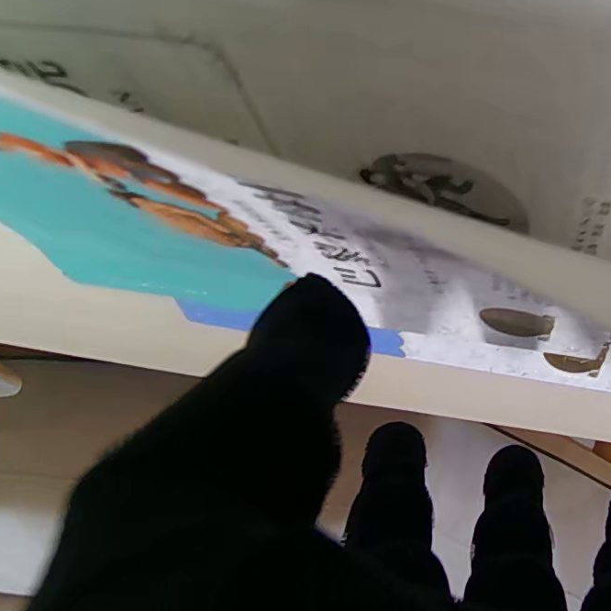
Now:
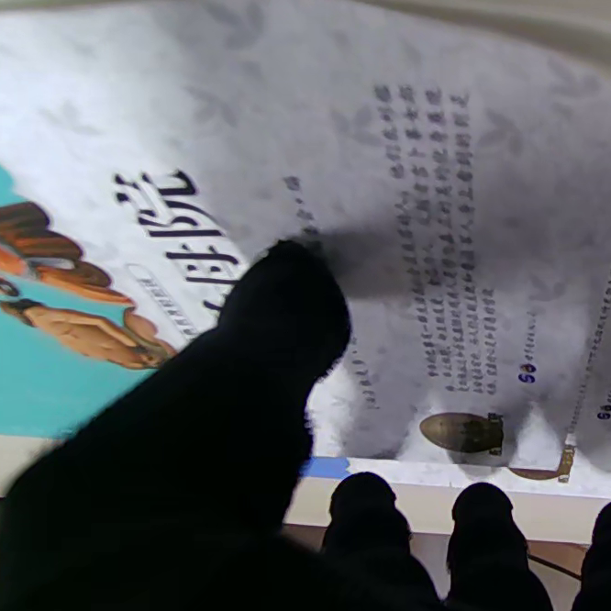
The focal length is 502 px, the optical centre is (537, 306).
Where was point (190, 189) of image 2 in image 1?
moved
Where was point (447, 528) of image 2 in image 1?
[468, 414]
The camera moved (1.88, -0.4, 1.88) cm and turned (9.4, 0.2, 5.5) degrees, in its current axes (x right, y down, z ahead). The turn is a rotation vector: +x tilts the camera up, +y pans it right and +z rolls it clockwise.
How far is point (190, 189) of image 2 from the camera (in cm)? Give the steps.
In image 1: it moved, so can't triangulate
Depth ≈ 11.0 cm
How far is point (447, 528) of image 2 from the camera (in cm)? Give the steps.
In image 1: (468, 414)
Lens distortion: small
With the camera's turn undone = (468, 414) rotated by (-9.4, -0.2, -5.5) degrees = (478, 511)
Parallax in x = 478 - 447 = 31 px
Pixels from centre = 478 - 537 = -59 px
Depth = (focal length * move right - pixels from centre * move ahead) / parallax = (502 * 1.88 - (-59) * 1.88) / 31 = (943.76 - (-110.92)) / 31 = 1054.68 / 31 = 34.0 cm
